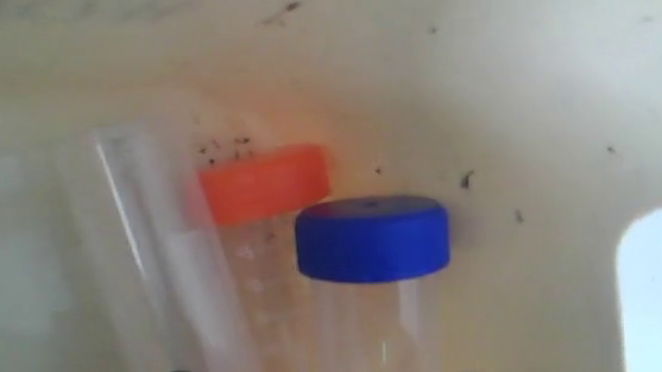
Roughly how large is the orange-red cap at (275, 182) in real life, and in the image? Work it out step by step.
True size: about 2.9 cm
Endpoints: (209, 201), (325, 168)
Apparent size = sqrt((325 - 209)^2 + (201 - 168)^2) = 121 px
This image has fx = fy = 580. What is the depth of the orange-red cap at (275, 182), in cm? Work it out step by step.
Depth = focal length * true size / apparent size = 580 * 2.9 / 121 = 13.9 cm
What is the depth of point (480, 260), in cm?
12.7
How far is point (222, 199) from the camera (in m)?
0.14
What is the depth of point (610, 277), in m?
0.11
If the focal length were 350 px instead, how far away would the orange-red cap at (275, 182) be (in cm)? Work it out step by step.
Depth = focal length * true size / apparent size = 350 * 2.9 / 121 = 8.4 cm
